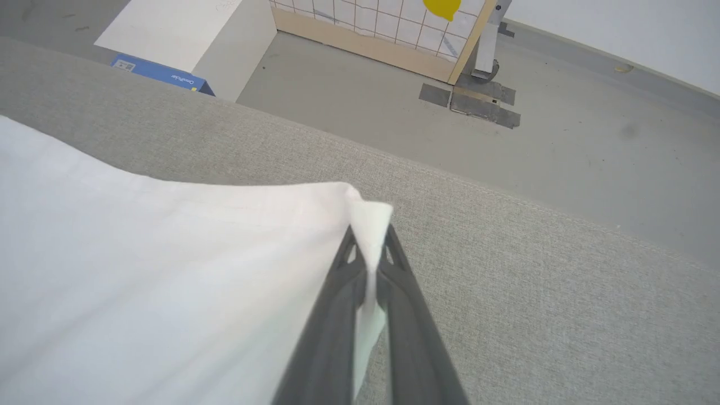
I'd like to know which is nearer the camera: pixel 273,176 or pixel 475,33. pixel 273,176
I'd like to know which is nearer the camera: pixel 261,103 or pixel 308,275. pixel 308,275
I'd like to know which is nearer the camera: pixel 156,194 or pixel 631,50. pixel 156,194
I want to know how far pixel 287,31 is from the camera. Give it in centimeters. 70.5
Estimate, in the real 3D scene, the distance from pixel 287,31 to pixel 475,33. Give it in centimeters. 45.8
